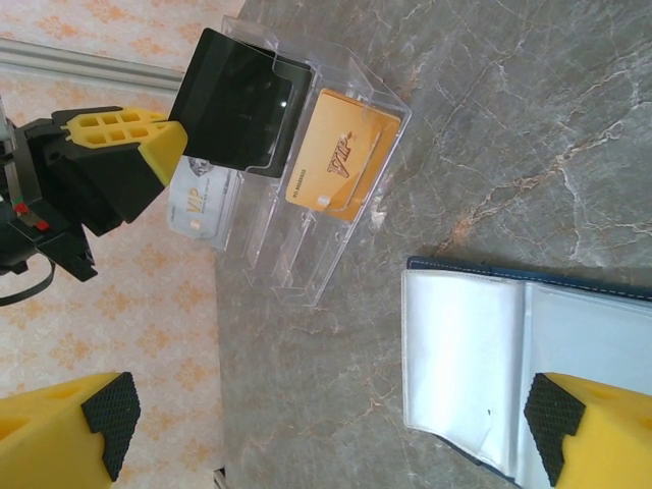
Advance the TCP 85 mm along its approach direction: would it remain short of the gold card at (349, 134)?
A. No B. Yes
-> B.
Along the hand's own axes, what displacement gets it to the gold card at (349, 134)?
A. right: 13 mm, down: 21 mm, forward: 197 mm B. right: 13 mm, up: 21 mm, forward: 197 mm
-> B.
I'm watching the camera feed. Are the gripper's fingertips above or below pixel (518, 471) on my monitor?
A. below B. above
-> B.
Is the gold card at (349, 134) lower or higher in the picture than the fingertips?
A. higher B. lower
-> A.
